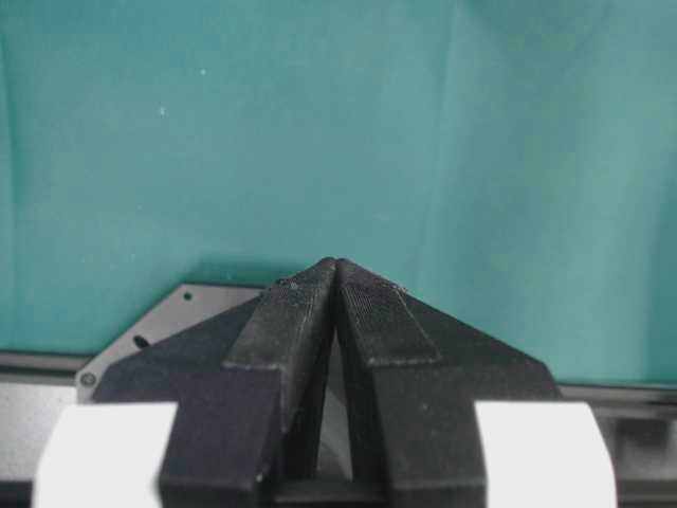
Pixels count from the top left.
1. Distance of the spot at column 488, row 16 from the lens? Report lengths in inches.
Roughly 14.9 in.
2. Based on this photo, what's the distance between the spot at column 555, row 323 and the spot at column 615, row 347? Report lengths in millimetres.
Approximately 43 mm.
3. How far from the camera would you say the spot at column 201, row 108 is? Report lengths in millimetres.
Approximately 383 mm.
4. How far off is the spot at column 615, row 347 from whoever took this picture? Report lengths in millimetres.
429 mm, roughly.
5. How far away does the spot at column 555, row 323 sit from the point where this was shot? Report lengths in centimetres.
Close to 42.4 cm.
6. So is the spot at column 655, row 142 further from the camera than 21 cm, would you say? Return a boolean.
true
